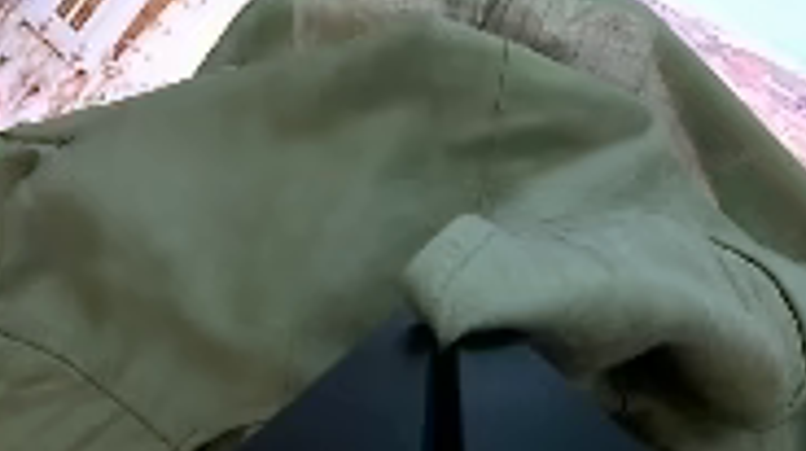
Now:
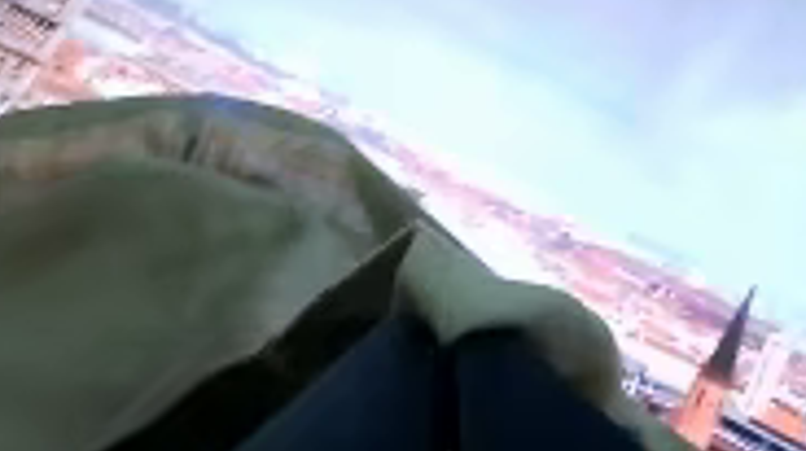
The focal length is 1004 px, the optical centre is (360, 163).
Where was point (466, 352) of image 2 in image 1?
on the gripper
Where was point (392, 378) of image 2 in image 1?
on the gripper
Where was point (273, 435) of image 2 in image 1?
on the gripper
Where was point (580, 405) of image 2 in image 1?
on the gripper
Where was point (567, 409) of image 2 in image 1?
on the gripper
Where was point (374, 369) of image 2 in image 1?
on the gripper
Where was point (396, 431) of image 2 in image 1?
on the gripper
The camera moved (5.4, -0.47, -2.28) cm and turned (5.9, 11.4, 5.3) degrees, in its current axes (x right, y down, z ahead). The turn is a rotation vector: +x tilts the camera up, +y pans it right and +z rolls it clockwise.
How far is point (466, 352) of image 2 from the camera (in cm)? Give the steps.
In image 1: it moves with the camera, so can't triangulate
Depth ≈ 13.9 cm
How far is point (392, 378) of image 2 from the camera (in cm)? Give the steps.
In image 1: it moves with the camera, so can't triangulate
Depth ≈ 12.7 cm
